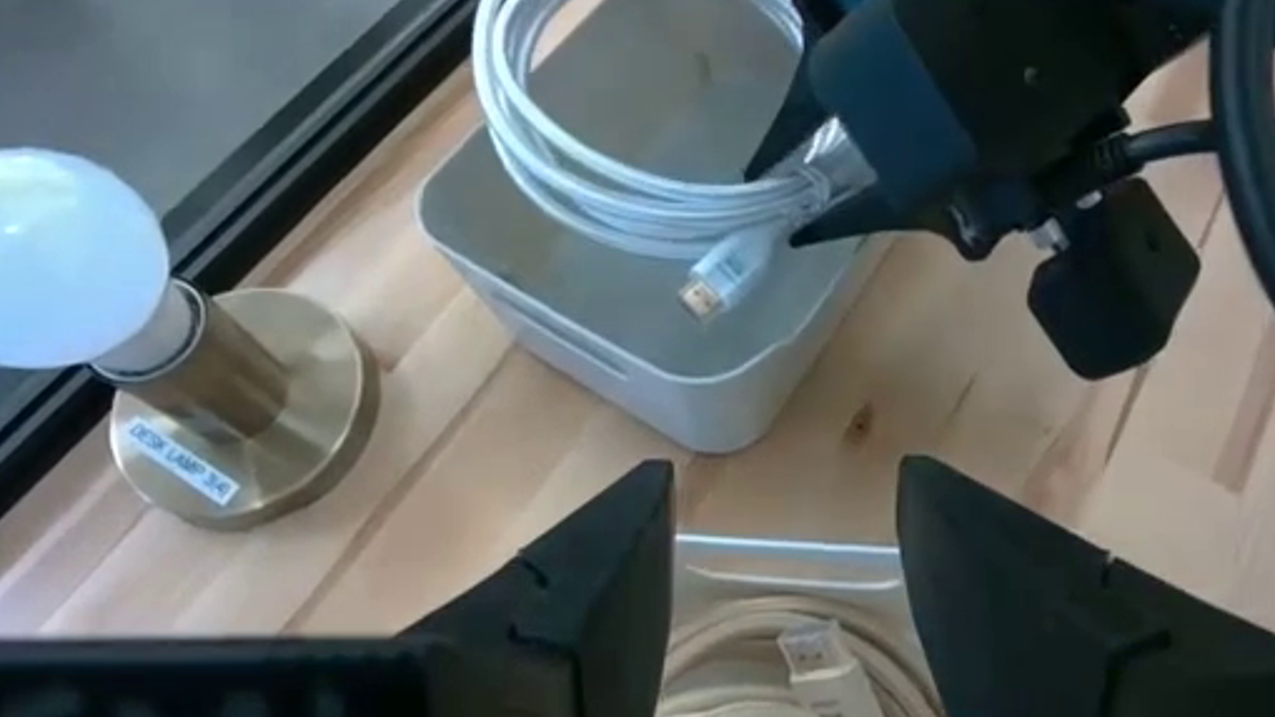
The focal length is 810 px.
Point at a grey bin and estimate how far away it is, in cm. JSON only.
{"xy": [662, 83], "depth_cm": 35.7}
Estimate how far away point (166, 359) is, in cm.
25.8
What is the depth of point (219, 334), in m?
0.28
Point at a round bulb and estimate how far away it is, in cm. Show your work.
Location: (33, 236)
Edge pixels: (36, 151), (36, 367)
Size in pixels = 367 - 151 = 216 px
Real size ≈ 5.6 cm
Distance from the camera = focal length × real size / size in pixels = 810 × 5.6 / 216 = 21.0 cm
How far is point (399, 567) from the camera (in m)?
0.31
